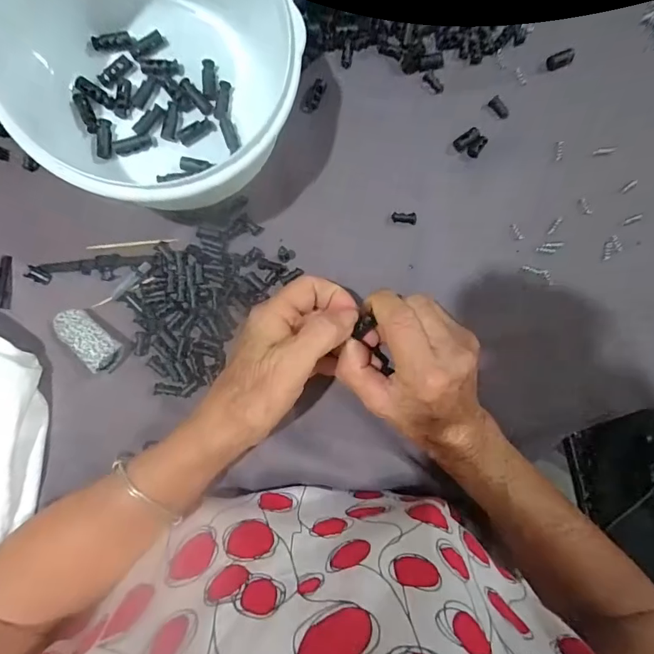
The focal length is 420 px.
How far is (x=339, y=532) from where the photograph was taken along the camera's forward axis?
24.9 centimetres

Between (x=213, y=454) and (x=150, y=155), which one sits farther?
(x=150, y=155)

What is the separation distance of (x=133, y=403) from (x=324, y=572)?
168mm

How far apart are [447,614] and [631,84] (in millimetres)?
388

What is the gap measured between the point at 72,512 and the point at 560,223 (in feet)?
1.271

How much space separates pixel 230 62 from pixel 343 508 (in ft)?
1.038

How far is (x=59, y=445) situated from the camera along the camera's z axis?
289 mm

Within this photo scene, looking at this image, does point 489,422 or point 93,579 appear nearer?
point 93,579

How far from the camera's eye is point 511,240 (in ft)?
1.047

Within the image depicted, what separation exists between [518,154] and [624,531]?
0.448m

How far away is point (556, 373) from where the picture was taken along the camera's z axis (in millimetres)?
339

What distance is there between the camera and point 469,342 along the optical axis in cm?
25.8

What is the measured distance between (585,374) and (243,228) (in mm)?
290

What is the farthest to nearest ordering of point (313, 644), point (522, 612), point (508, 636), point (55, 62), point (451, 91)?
point (451, 91)
point (55, 62)
point (522, 612)
point (508, 636)
point (313, 644)

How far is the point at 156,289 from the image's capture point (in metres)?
0.290

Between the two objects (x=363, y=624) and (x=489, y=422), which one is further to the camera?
(x=489, y=422)

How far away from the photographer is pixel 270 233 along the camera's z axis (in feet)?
0.987

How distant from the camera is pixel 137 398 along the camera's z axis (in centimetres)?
29.0

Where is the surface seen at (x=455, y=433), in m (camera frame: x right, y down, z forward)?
(0.082, 0.069, 0.270)

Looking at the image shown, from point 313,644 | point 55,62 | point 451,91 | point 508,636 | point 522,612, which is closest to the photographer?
point 313,644

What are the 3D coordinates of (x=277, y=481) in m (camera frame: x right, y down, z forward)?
(-0.035, 0.109, 0.296)

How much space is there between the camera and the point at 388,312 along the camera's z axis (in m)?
0.258

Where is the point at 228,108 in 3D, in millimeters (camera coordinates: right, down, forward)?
(-68, -151, 291)
